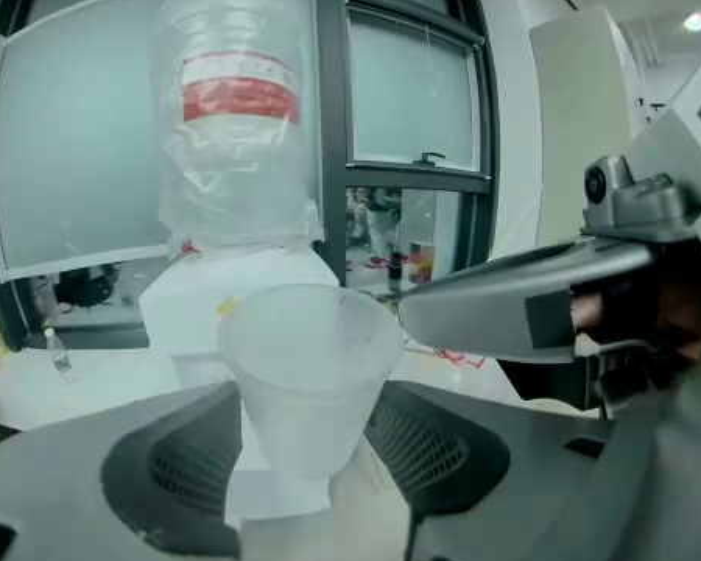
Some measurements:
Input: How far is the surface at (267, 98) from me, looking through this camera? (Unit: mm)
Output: I'd estimate 267 millimetres.
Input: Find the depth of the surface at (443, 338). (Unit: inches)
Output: The depth is 3.9 inches.
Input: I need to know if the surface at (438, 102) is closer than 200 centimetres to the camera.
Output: Yes.
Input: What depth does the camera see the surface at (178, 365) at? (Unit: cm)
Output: The surface at (178, 365) sits about 29.8 centimetres away.
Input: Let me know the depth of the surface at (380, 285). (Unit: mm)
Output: Estimated at 1540 millimetres.
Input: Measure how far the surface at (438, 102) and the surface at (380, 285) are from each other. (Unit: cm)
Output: Roughly 109.3 centimetres in a straight line.
